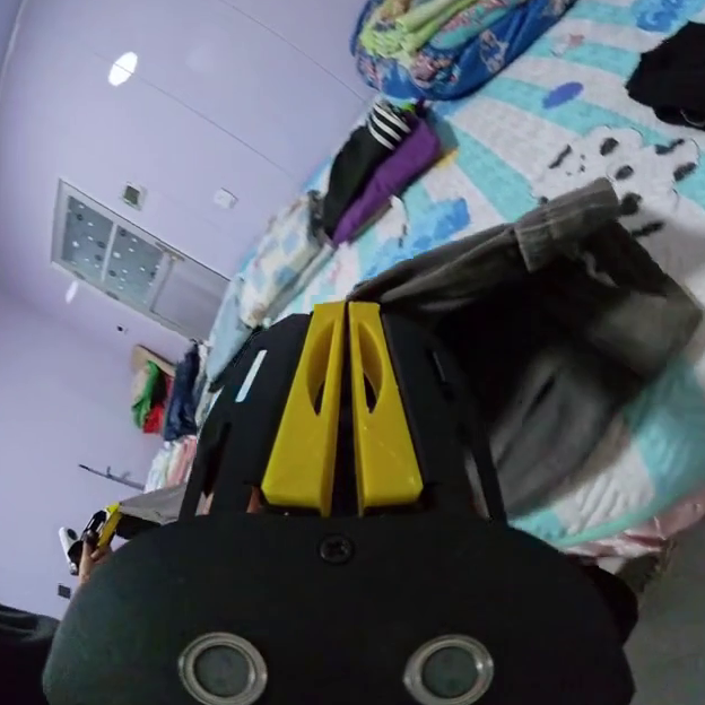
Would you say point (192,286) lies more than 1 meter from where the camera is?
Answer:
Yep
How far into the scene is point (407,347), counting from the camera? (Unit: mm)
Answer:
95 millimeters
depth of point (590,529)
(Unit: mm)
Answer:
172 millimeters
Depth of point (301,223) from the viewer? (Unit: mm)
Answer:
708 millimeters
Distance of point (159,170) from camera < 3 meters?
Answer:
Yep
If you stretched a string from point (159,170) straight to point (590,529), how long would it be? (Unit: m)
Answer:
1.963 meters
